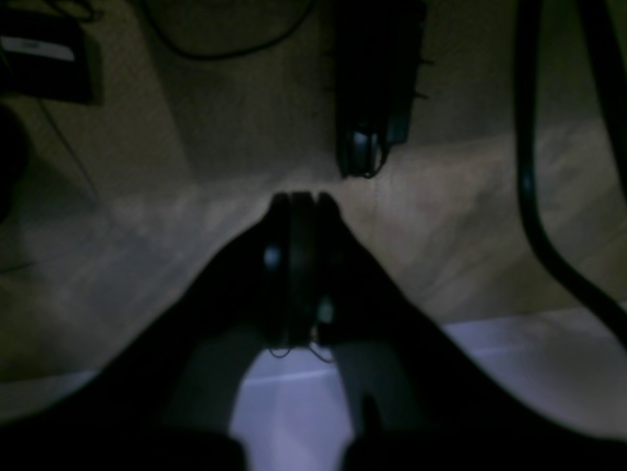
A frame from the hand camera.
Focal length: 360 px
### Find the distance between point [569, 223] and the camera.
90.9 cm

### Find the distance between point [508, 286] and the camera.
103.1 cm

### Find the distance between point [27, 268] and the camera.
82.2 cm

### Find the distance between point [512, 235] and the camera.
88.4 cm

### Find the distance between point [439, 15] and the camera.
53.6 cm

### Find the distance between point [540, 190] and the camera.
83.1 cm

